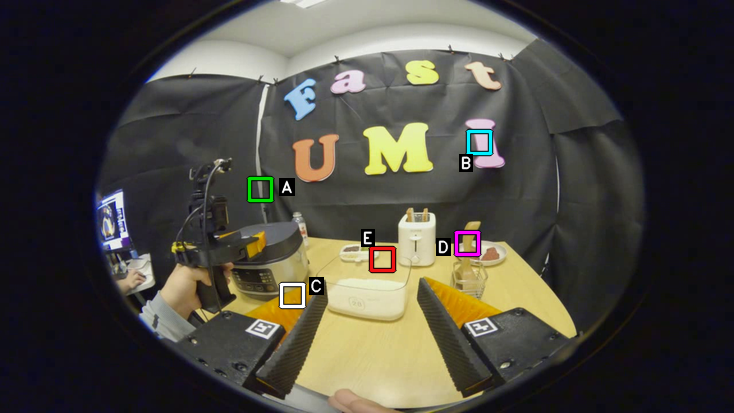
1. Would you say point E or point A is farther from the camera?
Point A.
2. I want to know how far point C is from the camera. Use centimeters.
Approx. 11.5cm.
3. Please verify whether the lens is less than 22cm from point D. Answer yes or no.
No.
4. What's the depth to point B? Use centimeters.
Approx. 75.0cm.
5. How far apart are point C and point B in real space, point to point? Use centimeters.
Approx. 99.4cm.
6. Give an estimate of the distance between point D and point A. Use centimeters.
Approx. 118.8cm.
